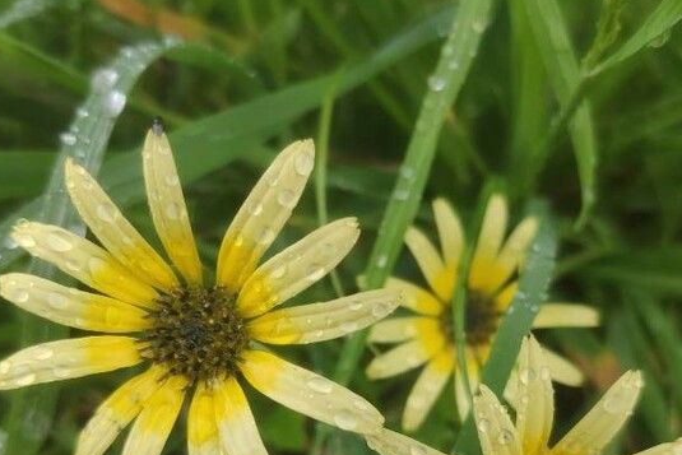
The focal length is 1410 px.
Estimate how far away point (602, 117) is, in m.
0.244
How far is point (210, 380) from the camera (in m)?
0.185
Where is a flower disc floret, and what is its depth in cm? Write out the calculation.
Position in the image: (196, 333)
Opposite edges: (151, 323), (245, 343)
Size in the image = √((245 − 151)² + (343 − 323)²) = 96 px
Physical size ≈ 1.3 cm
Depth = focal length × physical size / size in the image = 1410 × 1.3 / 96 = 19.1 cm
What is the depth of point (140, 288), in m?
0.187
